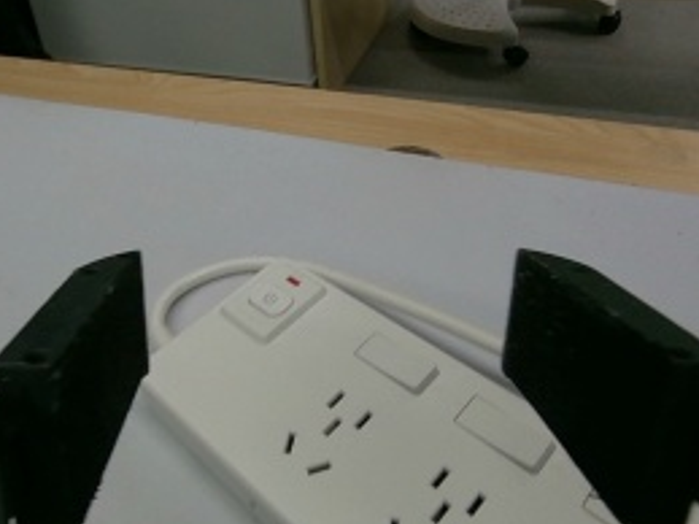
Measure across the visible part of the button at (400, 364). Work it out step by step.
Actual size: about 2.9 cm
Opposite edges: (364, 343), (429, 381)
Size in pixels = sqrt((429 - 364)^2 + (381 - 343)^2) = 75 px
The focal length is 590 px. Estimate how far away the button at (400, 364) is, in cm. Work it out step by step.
Distance from the camera = focal length * actual size / size in pixels = 590 * 2.9 / 75 = 22.8 cm
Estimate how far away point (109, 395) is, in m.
0.082
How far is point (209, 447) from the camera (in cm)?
20.7
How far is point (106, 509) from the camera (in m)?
0.217
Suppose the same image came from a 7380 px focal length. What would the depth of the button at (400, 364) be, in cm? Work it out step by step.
Distance from the camera = focal length * actual size / size in pixels = 7380 * 2.9 / 75 = 285.4 cm
